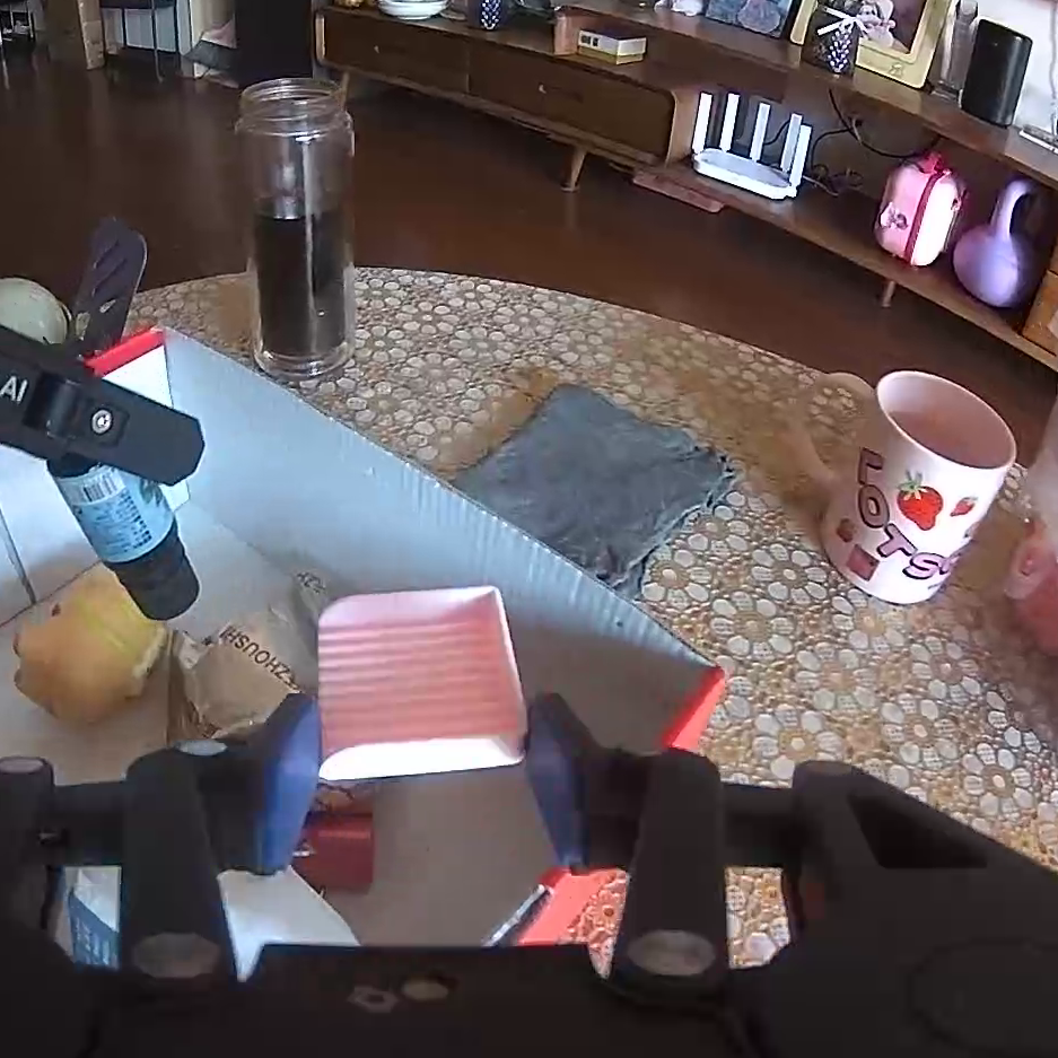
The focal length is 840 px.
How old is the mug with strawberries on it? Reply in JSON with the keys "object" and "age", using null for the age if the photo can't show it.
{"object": "mug with strawberries", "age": null}
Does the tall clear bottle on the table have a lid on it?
No, the tall clear bottle is standing open without a lid.
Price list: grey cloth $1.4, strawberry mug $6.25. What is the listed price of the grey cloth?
The grey cloth is listed at $1.4.
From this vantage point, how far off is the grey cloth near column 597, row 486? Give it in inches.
17.1
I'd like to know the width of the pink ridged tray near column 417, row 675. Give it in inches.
1.5
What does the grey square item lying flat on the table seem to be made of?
It seems to be made of soft fabric.
